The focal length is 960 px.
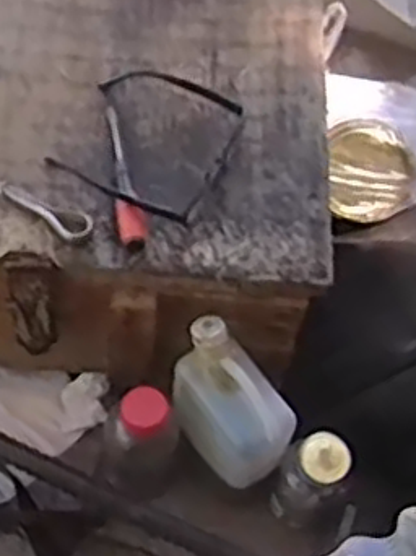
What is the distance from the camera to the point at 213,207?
0.825 meters

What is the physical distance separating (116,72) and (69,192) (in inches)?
5.85

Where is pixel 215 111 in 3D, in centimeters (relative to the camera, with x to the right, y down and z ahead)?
(0.7, -15.0, 86.7)

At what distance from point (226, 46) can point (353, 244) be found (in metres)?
0.235

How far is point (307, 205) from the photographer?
2.689 feet

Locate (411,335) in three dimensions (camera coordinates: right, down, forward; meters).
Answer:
(0.176, 0.050, 0.817)

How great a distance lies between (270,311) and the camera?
0.821 m

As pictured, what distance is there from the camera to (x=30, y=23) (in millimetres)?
903

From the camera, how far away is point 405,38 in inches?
45.39

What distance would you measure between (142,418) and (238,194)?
0.688 feet

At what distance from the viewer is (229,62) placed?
2.963ft

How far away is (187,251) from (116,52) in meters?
0.227

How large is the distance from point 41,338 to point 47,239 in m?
0.105

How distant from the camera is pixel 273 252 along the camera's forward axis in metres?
0.796

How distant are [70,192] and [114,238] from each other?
0.058 meters

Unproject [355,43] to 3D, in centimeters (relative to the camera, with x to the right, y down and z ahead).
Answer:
(18.1, -28.8, 117.7)

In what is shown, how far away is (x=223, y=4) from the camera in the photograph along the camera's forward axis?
0.937 metres

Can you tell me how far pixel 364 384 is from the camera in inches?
33.93
